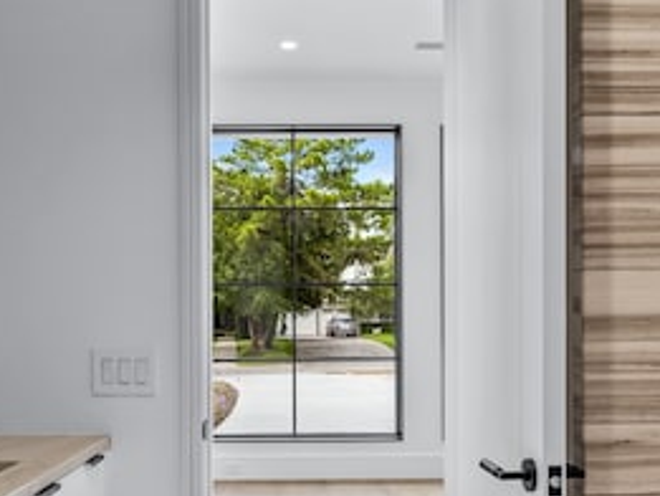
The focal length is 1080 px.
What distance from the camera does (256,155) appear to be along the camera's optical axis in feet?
26.5

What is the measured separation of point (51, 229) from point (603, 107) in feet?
4.86

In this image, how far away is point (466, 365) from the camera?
259 centimetres

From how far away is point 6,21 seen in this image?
2.86 meters

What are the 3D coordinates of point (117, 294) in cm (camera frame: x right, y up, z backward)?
(-55, -12, -282)

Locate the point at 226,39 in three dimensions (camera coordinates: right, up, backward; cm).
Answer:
(-63, 127, -678)

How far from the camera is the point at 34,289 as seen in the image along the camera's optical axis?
9.26 ft

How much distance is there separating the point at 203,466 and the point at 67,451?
0.47m

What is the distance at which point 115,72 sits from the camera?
2.85 m

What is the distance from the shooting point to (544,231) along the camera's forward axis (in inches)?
71.7

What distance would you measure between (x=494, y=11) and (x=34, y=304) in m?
1.38

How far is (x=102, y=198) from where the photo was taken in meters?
2.83

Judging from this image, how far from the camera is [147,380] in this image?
2796mm

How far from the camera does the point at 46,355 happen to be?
2.81 meters

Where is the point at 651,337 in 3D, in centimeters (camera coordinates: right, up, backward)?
(59, -17, -198)

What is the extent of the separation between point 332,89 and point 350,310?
1.61m

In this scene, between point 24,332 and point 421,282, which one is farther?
point 421,282

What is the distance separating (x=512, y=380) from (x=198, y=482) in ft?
3.36

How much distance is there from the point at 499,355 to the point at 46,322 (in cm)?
123

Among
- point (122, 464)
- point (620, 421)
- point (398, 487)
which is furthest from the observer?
point (398, 487)

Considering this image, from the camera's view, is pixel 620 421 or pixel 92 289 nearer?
pixel 620 421

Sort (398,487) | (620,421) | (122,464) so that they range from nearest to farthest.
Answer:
(620,421), (122,464), (398,487)

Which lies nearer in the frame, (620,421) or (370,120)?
(620,421)
